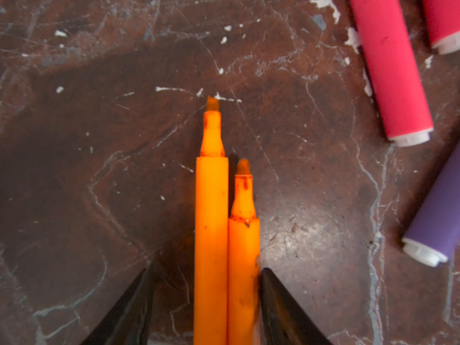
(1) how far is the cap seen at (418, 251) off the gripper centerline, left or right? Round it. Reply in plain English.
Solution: 0.10 m right or so.
